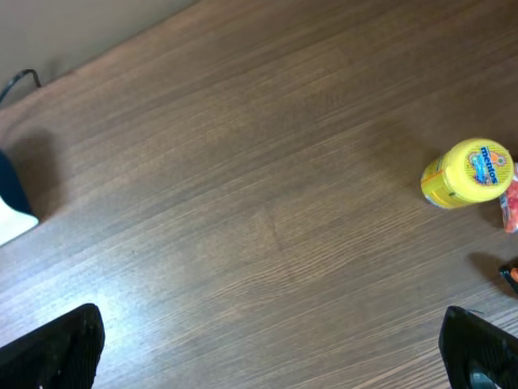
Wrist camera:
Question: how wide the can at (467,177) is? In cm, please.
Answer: 5.5 cm

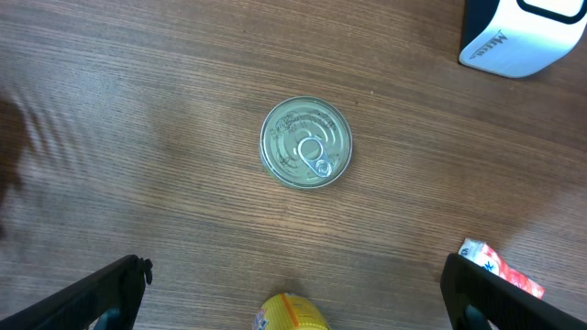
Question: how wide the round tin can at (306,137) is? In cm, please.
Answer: 7.4 cm

